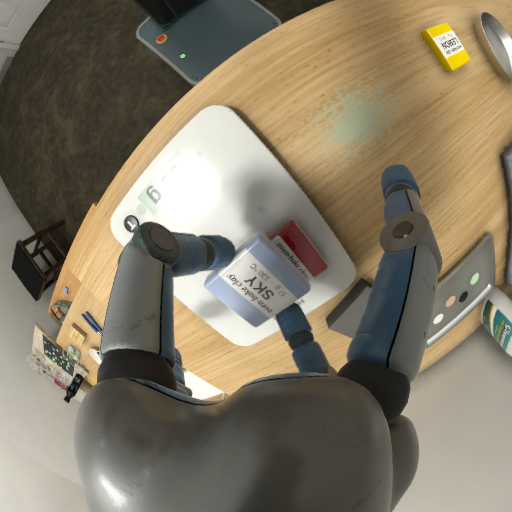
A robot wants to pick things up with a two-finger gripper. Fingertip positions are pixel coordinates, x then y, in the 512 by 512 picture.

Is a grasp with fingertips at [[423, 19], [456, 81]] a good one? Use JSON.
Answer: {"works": true}

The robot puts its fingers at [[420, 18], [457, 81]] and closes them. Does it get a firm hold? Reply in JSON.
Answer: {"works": true}

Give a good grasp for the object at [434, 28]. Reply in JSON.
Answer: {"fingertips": [[432, 18], [457, 78]]}

